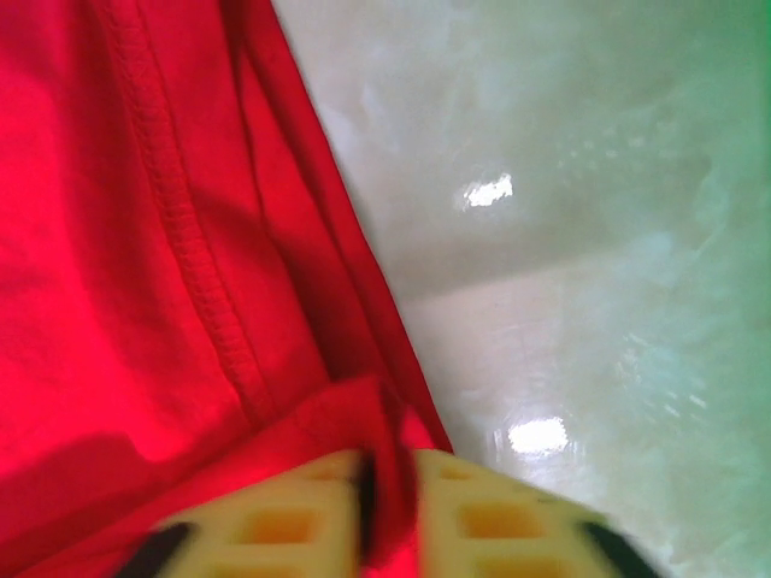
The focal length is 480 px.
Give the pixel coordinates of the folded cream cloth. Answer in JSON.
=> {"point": null}
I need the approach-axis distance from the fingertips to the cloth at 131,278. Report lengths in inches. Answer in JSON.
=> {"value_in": 1.2}
